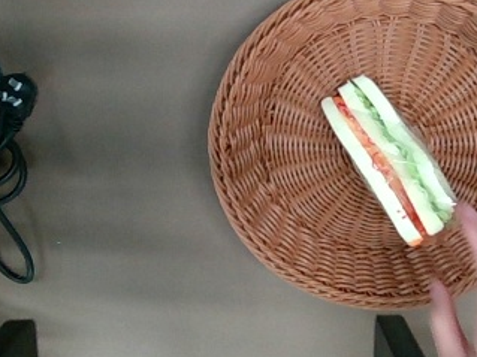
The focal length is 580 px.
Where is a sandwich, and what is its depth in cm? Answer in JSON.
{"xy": [401, 171], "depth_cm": 43.7}
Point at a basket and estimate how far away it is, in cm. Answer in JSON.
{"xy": [453, 61], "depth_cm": 49.0}
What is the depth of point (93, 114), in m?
0.561
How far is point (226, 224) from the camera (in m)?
0.583
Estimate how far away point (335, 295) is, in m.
0.525
